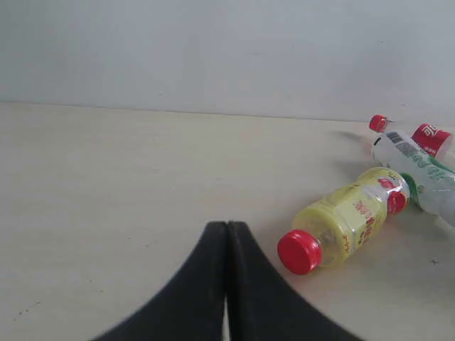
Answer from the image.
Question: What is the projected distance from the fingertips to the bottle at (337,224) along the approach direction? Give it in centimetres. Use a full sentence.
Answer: To be level with the bottle at (337,224), the gripper must still advance 19.5 centimetres.

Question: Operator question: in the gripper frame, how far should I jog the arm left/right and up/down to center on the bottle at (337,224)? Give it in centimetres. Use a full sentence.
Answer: To center the bottle at (337,224) on the tool axis, the gripper moves 10.6 centimetres right and 11.1 centimetres down.

